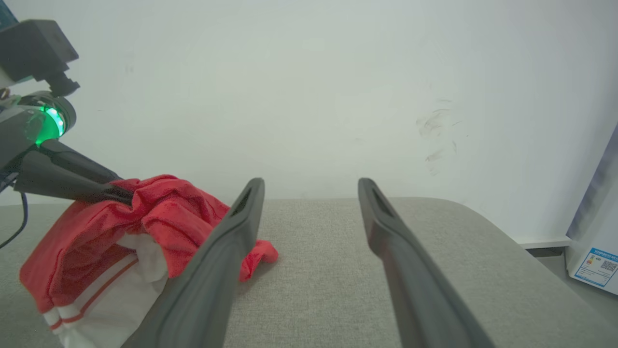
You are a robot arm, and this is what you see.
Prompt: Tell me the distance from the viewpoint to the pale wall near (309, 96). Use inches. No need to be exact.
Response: 22 in

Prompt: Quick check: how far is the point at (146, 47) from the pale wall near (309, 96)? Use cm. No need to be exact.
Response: 39 cm

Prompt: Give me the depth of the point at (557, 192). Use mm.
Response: 682 mm

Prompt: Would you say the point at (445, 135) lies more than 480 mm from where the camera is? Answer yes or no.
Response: yes

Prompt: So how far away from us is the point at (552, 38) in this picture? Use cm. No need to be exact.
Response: 52 cm

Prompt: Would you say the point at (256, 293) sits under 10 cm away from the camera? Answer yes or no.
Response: no

